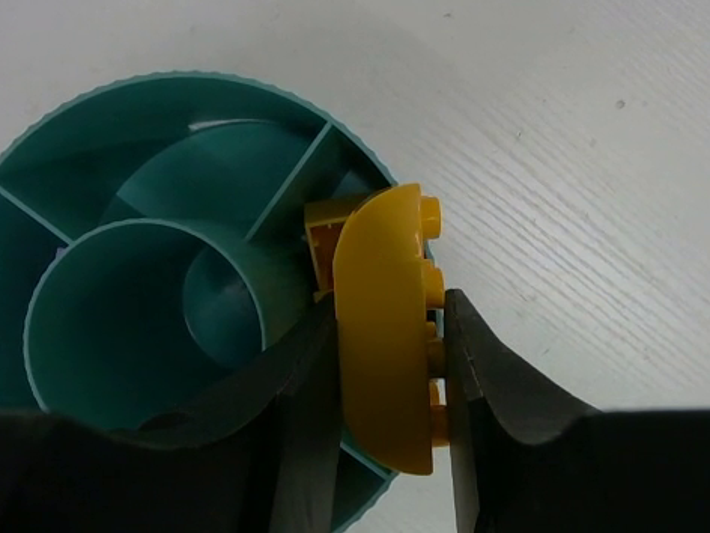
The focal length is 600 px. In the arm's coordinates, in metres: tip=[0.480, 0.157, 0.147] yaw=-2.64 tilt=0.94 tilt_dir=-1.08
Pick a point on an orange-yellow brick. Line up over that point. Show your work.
Orange-yellow brick: at (378, 285)
Going straight down, the gripper lands at: (397, 304)
Gap right in the image: about -0.004 m
Gap up in the image: about 0.006 m
Image right, in the arm's axes = (cos(yaw), sin(yaw)) = (cos(-2.64), sin(-2.64)) = (-0.877, -0.481)
Image up, in the arm's axes = (-sin(yaw), cos(yaw)) = (0.481, -0.877)
Move = gap right * image right + gap up * image up = -0.004 * (-0.877, -0.481) + 0.006 * (0.481, -0.877) = (0.006, -0.003) m
New position = tip + move = (0.480, 0.157) + (0.006, -0.003) = (0.486, 0.154) m
Distance to move = sqrt(0.006^2 + (-0.003)^2) = 0.007 m
Lined up already (within 0.02 m)? 0.007 < 0.02, so yes
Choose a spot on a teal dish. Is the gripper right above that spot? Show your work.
Teal dish: at (146, 139)
Going straight down, the gripper lands at: (397, 304)
Gap right in the image: about -0.095 m
Gap up in the image: about 0.058 m
Image right, in the arm's axes = (cos(yaw), sin(yaw)) = (cos(-2.64), sin(-2.64)) = (-0.877, -0.481)
Image up, in the arm's axes = (-sin(yaw), cos(yaw)) = (0.481, -0.877)
Move = gap right * image right + gap up * image up = -0.095 * (-0.877, -0.481) + 0.058 * (0.481, -0.877) = (0.111, -0.005) m
New position = tip + move = (0.480, 0.157) + (0.111, -0.005) = (0.591, 0.152) m
Distance to move = sqrt(0.111^2 + (-0.005)^2) = 0.111 m
Lined up (within 0.02 m)? 0.111 >= 0.02, so no
